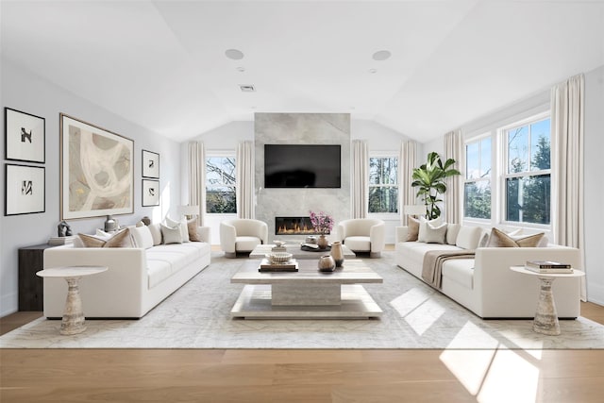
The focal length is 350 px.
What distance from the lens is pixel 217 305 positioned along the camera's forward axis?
3.67 m

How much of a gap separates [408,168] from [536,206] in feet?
12.4

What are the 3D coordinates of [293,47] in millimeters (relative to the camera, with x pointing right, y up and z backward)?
(-119, 2034, -4602)

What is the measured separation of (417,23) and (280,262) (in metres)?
3.08

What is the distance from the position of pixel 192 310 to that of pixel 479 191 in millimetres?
5460

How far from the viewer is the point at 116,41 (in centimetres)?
383

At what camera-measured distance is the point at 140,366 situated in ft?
7.70

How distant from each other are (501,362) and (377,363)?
0.85 m

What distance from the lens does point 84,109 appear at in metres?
4.69

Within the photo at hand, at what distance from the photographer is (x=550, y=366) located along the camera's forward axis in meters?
2.33

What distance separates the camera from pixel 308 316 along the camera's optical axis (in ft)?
10.5

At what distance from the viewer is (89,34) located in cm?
356

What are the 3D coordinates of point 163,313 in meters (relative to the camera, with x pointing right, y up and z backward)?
(-1.35, -1.10, -3.40)

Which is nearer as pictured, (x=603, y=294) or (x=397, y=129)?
(x=603, y=294)

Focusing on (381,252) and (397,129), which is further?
(397,129)

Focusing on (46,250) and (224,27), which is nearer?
(46,250)

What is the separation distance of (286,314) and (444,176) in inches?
198

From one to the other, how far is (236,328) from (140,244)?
2.29 metres

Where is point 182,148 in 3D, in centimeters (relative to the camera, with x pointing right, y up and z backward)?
(-295, 131, -860)

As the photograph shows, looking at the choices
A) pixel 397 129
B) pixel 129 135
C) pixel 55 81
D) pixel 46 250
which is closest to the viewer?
pixel 46 250

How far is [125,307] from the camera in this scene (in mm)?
3227

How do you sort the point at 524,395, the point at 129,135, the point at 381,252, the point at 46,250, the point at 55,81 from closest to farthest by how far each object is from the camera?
the point at 524,395 → the point at 46,250 → the point at 55,81 → the point at 129,135 → the point at 381,252

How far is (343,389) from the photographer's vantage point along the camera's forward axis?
82.0 inches
